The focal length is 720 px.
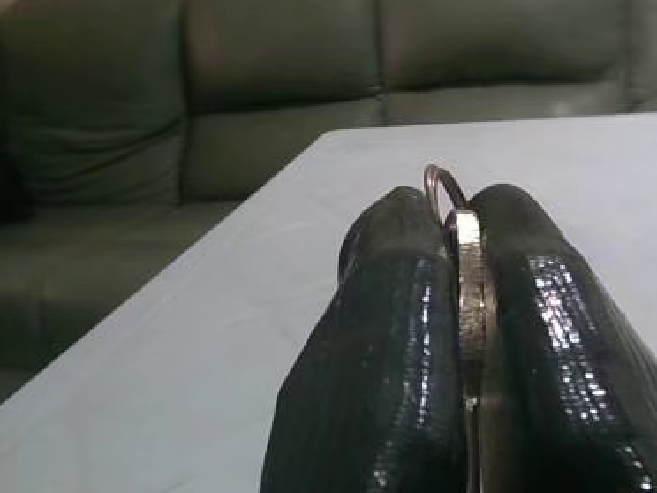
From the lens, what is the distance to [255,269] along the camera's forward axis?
0.496 meters

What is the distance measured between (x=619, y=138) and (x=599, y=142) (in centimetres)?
2.9

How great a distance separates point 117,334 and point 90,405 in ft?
0.239

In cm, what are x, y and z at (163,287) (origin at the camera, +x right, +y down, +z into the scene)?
(-10.8, 2.6, 49.0)

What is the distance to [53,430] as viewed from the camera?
1.149ft

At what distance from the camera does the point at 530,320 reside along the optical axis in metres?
0.066

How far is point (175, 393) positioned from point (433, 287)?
12.34 inches

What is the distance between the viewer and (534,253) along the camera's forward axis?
0.240ft

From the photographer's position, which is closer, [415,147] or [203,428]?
[203,428]

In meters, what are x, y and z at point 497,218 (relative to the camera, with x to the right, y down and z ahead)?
(0.020, -0.003, 0.085)

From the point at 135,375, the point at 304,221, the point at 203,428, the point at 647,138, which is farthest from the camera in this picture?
the point at 647,138

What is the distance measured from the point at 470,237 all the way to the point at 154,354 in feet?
1.126

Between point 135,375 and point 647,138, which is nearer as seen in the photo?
point 135,375

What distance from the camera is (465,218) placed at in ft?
0.296

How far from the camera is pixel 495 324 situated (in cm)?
7.1

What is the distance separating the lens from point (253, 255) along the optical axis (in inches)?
20.51

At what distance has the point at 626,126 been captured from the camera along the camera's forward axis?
81.8 cm

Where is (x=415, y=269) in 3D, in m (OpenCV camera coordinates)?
(0.009, 0.002, 0.072)

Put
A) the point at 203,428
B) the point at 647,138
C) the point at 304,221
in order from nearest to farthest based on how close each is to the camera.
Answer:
the point at 203,428 < the point at 304,221 < the point at 647,138

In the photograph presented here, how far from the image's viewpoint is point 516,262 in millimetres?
73

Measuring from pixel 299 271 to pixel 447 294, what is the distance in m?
0.416

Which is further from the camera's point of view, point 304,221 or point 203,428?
point 304,221

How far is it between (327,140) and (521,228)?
0.773m
